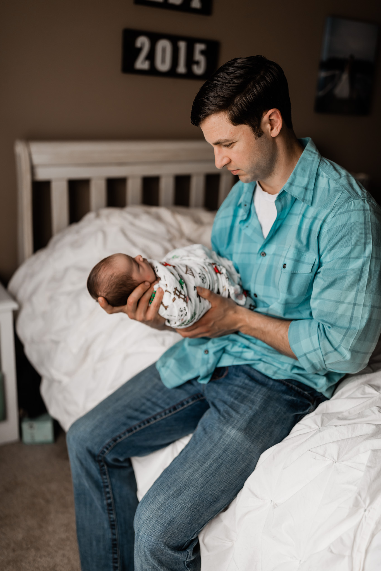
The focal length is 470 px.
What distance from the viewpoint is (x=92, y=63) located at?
2129mm

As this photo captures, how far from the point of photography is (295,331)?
108cm

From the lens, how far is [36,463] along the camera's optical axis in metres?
1.83

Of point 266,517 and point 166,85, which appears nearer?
point 266,517

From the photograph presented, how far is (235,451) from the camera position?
102 centimetres

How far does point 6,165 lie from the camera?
6.80ft

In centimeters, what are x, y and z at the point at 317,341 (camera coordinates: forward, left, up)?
(104, -28, -13)

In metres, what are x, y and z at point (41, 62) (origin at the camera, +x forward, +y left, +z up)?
(2.02, 0.64, 0.97)

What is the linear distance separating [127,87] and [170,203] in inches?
23.5

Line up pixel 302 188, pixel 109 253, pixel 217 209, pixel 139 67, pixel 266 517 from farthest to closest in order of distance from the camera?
1. pixel 217 209
2. pixel 139 67
3. pixel 109 253
4. pixel 302 188
5. pixel 266 517

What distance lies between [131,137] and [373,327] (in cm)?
172

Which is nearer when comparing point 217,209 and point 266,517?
point 266,517

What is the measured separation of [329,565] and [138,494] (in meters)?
0.67

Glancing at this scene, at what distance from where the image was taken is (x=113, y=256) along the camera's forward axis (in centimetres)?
123

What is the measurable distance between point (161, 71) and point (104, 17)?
351 mm

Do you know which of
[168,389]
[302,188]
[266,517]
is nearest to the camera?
[266,517]

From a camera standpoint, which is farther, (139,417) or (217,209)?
(217,209)

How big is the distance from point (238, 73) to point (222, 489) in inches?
35.1

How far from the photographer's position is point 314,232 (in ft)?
3.51

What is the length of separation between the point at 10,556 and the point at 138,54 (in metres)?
2.10

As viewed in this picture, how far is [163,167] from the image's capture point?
2348 millimetres

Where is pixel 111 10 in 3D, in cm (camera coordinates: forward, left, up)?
(210, 36, 124)

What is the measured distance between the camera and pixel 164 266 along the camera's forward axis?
123cm
